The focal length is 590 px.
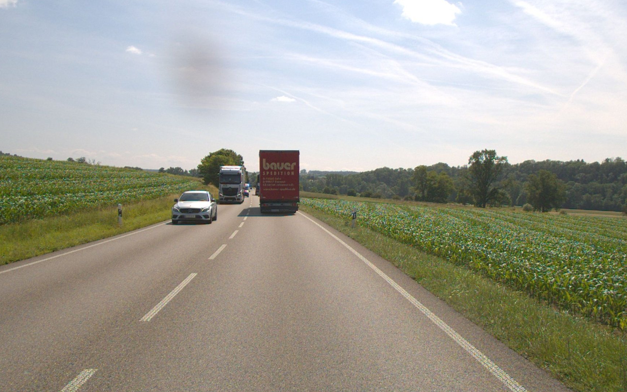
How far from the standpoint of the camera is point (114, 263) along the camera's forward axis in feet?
40.5

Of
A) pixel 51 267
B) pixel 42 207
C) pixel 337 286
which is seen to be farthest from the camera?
pixel 42 207

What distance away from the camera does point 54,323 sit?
6772 mm

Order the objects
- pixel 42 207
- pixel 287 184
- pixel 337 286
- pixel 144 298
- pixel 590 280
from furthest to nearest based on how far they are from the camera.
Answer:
pixel 287 184 > pixel 42 207 > pixel 590 280 > pixel 337 286 > pixel 144 298

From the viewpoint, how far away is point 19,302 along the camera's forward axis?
8034 millimetres

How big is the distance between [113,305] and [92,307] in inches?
10.8

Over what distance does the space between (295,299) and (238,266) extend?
12.8ft

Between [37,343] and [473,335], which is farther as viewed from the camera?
[473,335]

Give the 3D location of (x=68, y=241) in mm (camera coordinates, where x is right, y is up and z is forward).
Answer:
(-6811, -1211, 16250)

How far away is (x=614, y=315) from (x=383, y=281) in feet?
12.3

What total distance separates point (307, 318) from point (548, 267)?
32.6 ft

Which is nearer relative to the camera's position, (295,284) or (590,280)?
(295,284)

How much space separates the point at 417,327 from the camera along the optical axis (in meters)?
6.76

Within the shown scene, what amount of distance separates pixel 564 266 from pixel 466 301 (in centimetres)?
876

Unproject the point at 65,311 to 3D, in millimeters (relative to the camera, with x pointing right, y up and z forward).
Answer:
(-3154, -1398, 7434)

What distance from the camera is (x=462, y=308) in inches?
307

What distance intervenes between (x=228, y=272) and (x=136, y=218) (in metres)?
19.0

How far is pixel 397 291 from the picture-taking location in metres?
9.14

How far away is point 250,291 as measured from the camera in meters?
8.90

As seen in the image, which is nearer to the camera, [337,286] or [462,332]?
[462,332]

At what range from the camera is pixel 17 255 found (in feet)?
42.1

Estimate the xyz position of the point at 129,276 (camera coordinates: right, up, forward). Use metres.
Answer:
(-3.29, -1.37, 10.47)

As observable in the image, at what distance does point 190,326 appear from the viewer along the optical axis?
6667 mm
